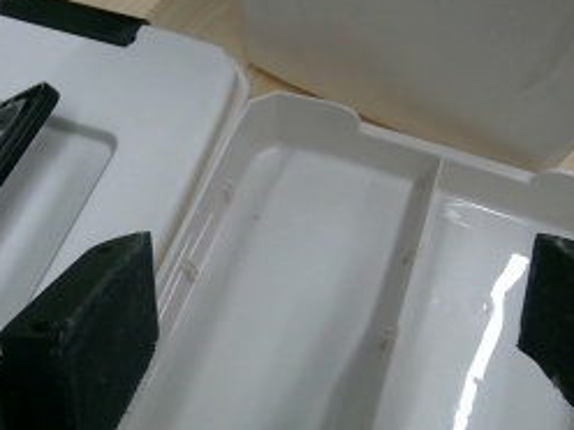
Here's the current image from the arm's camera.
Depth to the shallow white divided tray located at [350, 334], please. 0.198m.
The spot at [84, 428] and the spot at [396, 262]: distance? 0.161m.
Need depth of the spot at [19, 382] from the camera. 0.067m.
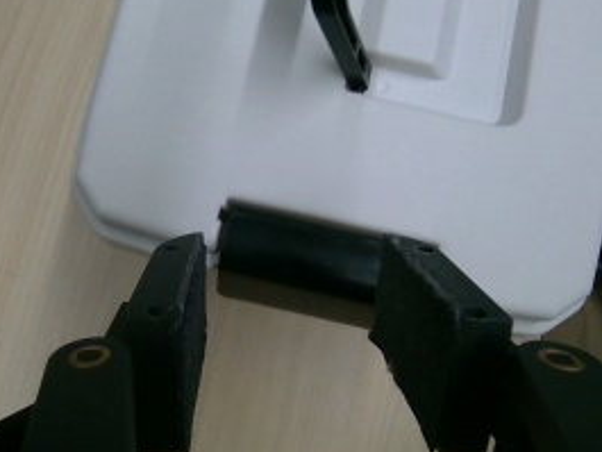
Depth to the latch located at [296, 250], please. 0.156m.
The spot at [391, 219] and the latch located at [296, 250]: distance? 0.034m.
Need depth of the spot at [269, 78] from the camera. 0.170m.
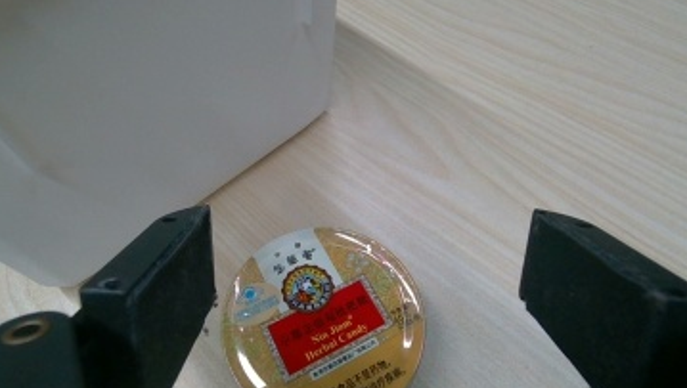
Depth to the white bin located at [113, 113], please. 0.124m.
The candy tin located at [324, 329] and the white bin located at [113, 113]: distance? 0.096m.
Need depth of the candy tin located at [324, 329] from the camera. 0.138m.
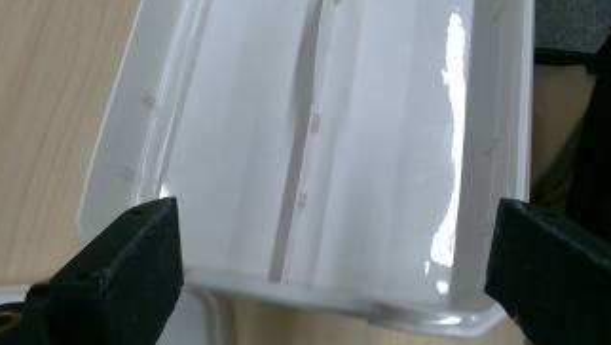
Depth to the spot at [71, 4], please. 0.359m.
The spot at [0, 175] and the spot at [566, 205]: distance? 0.481m.
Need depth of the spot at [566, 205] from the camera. 0.378m.
